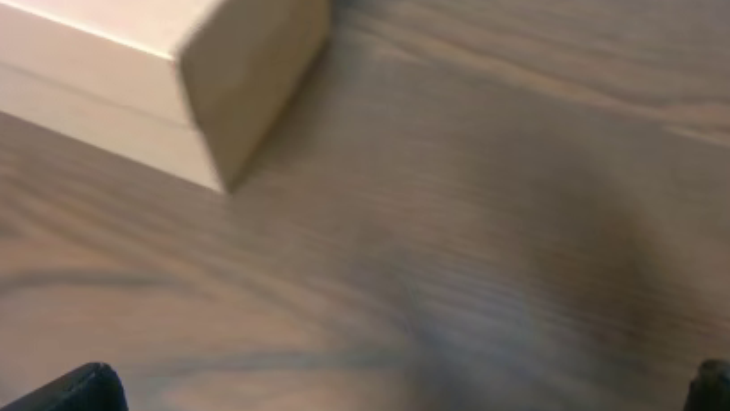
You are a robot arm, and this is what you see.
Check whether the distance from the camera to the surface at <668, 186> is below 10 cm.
no
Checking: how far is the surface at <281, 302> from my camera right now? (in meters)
0.276 m
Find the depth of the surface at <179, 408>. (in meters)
0.251 m
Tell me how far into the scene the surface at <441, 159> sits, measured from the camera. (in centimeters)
31.8 cm
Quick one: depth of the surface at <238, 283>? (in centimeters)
28.0 cm
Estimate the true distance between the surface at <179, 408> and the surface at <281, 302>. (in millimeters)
61 mm
